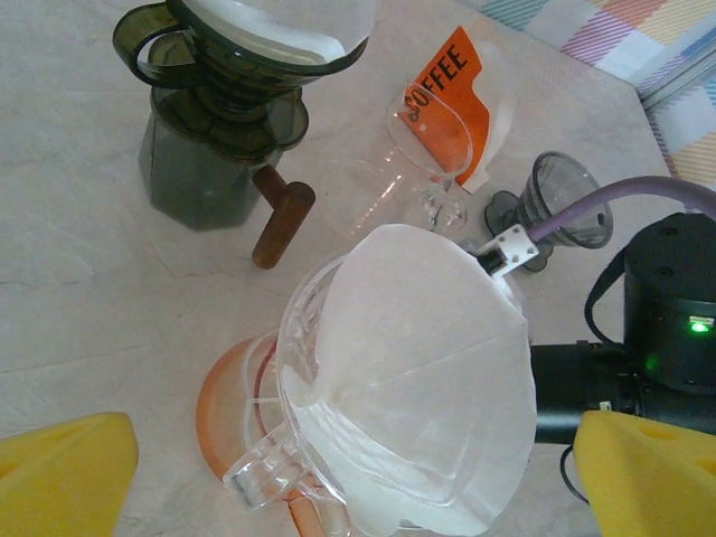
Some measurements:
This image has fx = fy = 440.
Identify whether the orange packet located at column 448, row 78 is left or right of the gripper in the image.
right

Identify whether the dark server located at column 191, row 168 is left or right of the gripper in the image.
left

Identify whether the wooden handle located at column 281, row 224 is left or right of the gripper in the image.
left

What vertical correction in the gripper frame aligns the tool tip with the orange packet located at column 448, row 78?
0.053 m up

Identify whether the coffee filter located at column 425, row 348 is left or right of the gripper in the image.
right

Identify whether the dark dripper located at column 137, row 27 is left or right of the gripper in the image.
left

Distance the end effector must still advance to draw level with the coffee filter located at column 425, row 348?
0.060 m

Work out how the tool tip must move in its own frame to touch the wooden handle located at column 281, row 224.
0.044 m left, then 0.023 m down, then 0.194 m forward

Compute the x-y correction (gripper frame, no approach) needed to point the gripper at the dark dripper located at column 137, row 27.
0.088 m left, then 0.084 m up

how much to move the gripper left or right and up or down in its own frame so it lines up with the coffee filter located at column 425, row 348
0.026 m right, then 0.021 m down

